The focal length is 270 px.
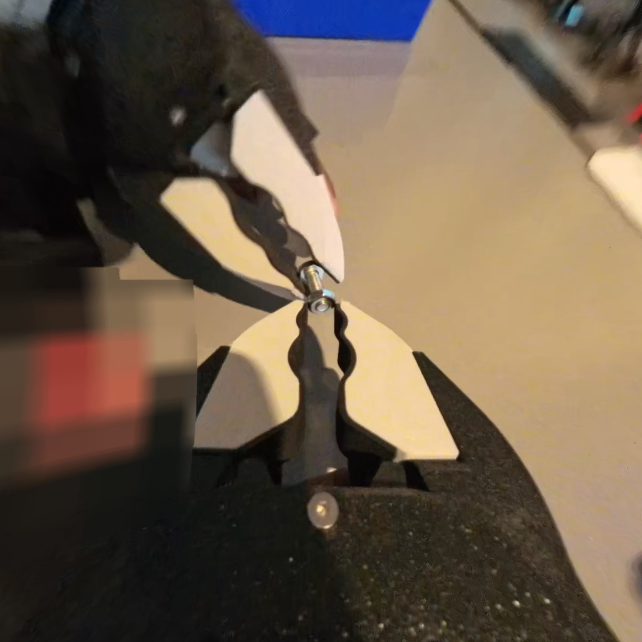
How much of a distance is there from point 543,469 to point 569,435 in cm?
3.8

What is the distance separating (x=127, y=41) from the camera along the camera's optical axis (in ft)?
0.342

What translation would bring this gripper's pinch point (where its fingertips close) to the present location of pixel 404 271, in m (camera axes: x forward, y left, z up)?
(0.089, -0.072, 0.032)

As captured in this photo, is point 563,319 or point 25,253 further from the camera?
point 563,319

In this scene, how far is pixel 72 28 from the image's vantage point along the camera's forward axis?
0.102m

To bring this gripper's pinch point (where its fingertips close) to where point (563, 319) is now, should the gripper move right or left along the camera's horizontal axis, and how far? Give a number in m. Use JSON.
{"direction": "right", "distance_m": 0.223}

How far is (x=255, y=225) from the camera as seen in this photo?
219 mm

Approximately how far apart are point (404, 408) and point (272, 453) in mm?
37

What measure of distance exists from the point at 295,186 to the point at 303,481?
0.160 metres

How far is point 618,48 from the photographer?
3.136 m

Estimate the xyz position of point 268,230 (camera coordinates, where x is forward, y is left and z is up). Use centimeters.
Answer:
(22.0, 4.3, 7.4)

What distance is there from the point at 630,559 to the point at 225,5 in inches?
14.52

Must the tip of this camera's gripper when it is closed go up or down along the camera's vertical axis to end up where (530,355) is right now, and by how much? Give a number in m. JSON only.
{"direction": "down", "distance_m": 0.040}

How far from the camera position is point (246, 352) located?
90 millimetres

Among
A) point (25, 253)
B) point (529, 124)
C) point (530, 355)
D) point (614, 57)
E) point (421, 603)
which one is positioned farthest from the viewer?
point (614, 57)

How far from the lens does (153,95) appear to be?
0.366ft

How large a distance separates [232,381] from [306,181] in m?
0.097

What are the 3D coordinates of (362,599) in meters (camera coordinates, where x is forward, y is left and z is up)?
(0.039, -0.006, -0.040)

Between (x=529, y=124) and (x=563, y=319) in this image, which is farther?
(x=529, y=124)

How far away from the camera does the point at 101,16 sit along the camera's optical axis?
10.1 centimetres

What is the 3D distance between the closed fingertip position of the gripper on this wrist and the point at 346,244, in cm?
10.5

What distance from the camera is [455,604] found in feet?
0.127

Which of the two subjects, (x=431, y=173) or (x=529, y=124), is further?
(x=529, y=124)

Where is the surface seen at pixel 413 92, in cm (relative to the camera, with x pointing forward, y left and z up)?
(34.6, -11.9, 29.4)

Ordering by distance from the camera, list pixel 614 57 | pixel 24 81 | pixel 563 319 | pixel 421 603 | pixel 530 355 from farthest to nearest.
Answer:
pixel 614 57 → pixel 563 319 → pixel 530 355 → pixel 24 81 → pixel 421 603

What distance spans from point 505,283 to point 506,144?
0.222 metres

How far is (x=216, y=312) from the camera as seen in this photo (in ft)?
0.608
